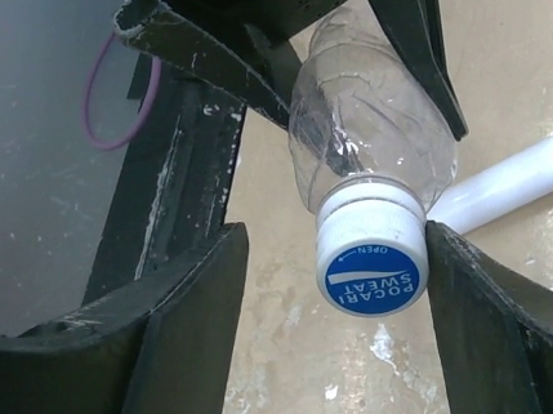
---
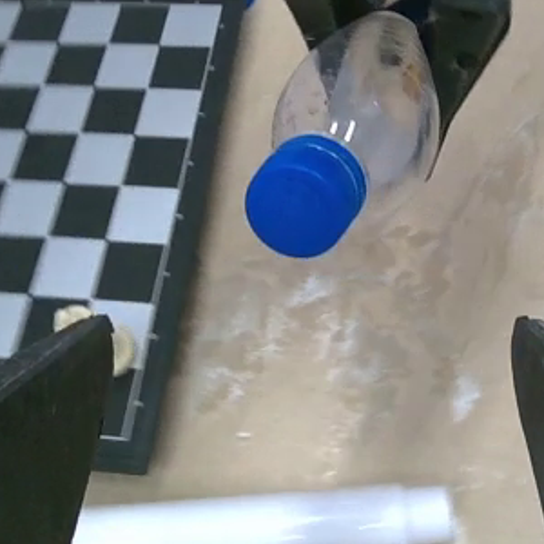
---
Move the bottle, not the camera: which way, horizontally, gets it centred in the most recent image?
Left
